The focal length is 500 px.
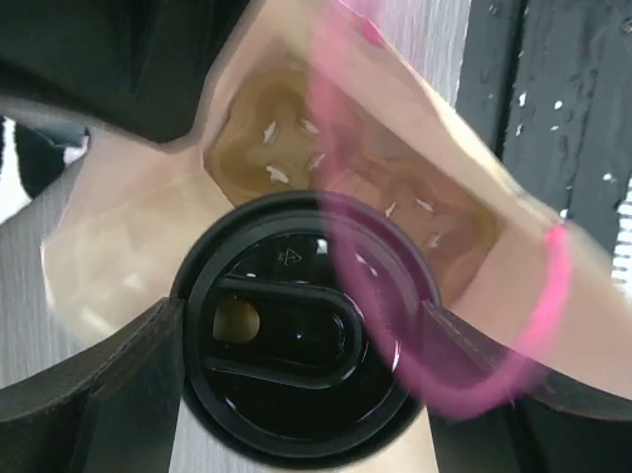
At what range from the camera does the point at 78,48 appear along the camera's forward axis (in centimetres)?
9.8

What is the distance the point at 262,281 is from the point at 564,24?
1.167 ft

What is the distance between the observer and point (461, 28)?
1.249 ft

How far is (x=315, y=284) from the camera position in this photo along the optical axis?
147mm

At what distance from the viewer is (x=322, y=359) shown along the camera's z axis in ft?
0.489

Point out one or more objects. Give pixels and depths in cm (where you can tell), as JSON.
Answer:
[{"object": "takeout coffee", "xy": [277, 417], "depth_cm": 14.6}, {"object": "pink cord handle", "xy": [547, 310]}]

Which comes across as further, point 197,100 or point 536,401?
point 197,100

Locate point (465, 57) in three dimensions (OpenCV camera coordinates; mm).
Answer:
(117, -141, 391)

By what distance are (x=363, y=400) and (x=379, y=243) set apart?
4.8cm

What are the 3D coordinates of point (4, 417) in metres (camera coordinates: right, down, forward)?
(-0.039, 0.022, 0.060)

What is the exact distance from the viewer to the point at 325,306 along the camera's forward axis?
14.5cm

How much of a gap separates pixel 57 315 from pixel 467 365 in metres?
0.430

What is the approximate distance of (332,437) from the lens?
0.469 ft

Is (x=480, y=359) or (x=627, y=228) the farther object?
(x=627, y=228)

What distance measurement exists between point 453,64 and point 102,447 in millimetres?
378

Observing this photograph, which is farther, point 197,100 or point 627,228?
point 627,228

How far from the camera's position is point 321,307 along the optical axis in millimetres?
146

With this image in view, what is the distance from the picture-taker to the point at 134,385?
0.303 feet
